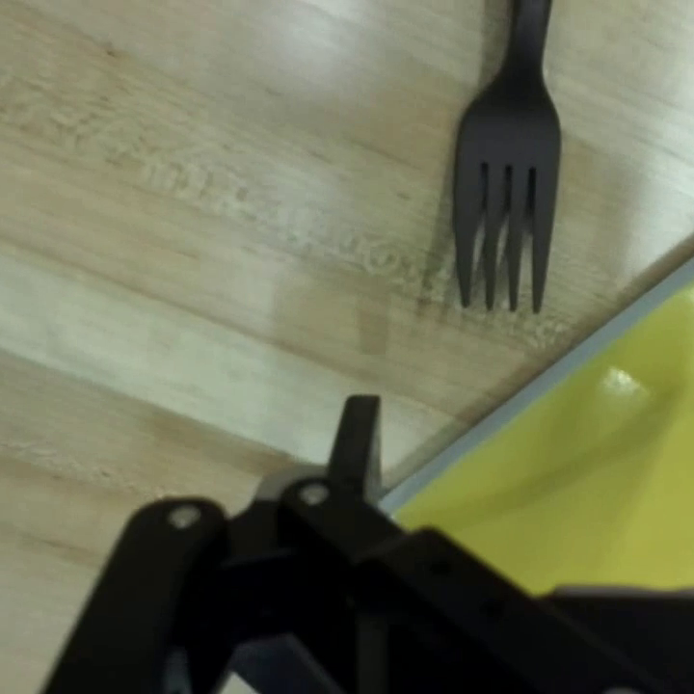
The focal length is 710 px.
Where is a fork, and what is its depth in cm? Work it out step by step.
Position in the image: (508, 134)
Edges: (453, 152), (559, 157)
Size in pixels = √((559 - 453)² + (157 - 152)²) = 106 px
Physical size ≈ 2.6 cm
Distance from the camera = focal length × physical size / size in pixels = 710 × 2.6 / 106 = 17.4 cm
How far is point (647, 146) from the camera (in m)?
0.177
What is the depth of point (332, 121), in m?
0.168
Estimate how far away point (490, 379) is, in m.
0.190
